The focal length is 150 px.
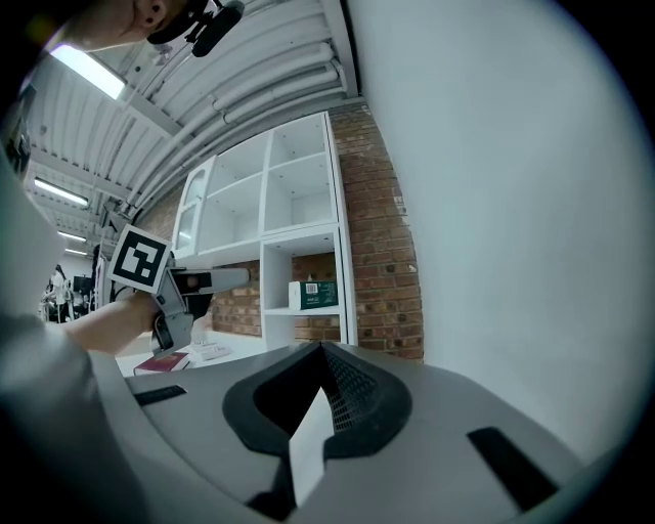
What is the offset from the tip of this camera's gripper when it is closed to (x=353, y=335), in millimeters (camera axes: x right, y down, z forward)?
(85, 155, 318)

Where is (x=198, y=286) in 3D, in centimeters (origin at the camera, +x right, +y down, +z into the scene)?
(-17.0, 2.9, 16.8)

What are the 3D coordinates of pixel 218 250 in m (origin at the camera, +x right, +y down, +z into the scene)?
(-0.468, -0.059, 0.588)

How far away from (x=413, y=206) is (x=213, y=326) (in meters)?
1.404

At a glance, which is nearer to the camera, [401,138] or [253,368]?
[253,368]

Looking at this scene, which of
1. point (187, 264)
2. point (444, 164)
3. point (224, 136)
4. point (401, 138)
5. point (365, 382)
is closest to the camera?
point (365, 382)

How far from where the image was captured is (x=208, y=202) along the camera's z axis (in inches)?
27.08

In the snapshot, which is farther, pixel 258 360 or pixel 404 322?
pixel 404 322

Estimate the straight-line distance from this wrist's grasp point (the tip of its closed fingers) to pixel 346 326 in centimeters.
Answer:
34.3

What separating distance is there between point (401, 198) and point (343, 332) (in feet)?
2.405

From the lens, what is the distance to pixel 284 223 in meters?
0.698

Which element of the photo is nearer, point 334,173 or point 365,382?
point 365,382

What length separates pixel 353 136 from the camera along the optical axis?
2.915 feet

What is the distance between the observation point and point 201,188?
0.681 m

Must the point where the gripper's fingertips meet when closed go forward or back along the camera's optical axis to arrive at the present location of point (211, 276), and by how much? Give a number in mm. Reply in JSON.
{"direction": "forward", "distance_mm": 73}

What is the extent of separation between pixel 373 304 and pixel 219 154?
198.5 cm

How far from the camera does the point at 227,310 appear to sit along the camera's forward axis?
0.882 meters

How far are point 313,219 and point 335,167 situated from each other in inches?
11.66

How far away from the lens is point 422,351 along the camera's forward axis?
1.973 ft

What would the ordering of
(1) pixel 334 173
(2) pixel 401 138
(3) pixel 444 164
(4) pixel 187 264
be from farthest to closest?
(4) pixel 187 264 → (2) pixel 401 138 → (1) pixel 334 173 → (3) pixel 444 164

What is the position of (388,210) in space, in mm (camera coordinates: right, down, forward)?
(322, -281, 755)

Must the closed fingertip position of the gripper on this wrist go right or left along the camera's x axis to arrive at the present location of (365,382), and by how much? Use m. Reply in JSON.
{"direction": "right", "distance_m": 0.025}

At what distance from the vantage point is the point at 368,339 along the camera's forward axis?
67.1cm

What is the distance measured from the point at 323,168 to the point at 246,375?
0.721 meters

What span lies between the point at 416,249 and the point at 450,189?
14.56 inches

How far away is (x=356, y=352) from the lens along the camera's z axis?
3.42 inches

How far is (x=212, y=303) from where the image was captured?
92.4cm
